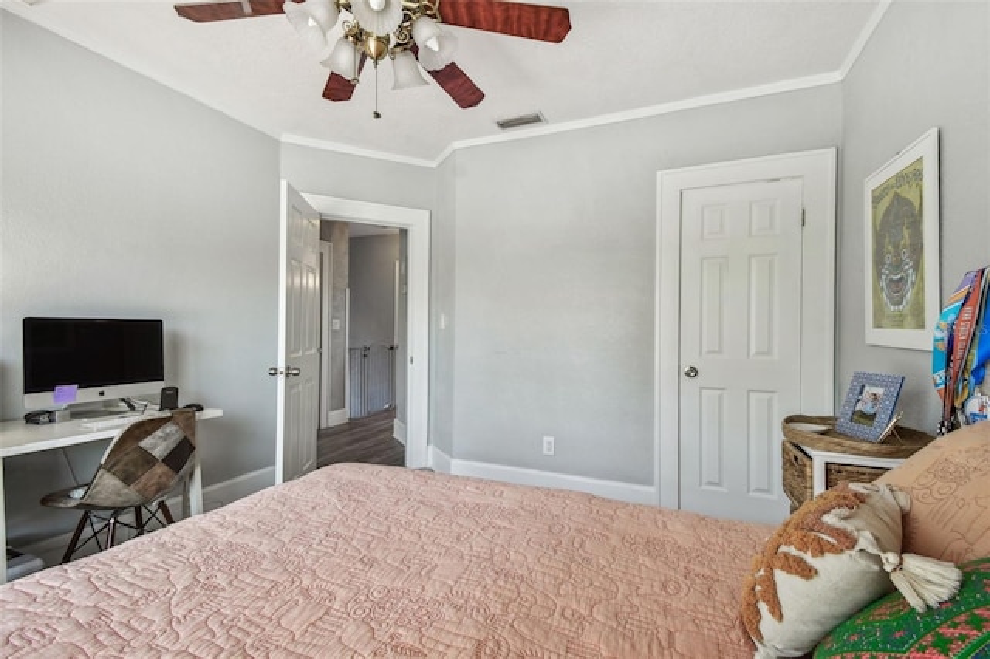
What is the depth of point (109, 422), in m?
2.035
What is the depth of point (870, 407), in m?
1.657
